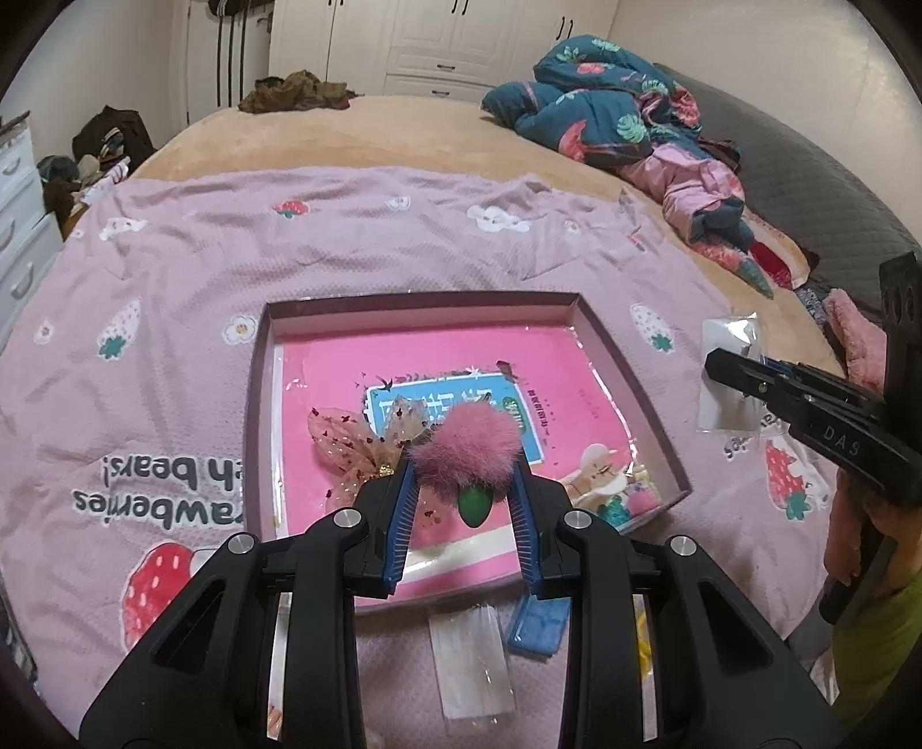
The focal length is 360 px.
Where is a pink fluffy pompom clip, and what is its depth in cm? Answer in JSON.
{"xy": [465, 461], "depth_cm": 9.6}
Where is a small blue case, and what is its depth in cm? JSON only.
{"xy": [539, 623], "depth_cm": 16.2}
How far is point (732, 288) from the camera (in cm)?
60.8
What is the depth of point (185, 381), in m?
0.220
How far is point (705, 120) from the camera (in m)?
1.131
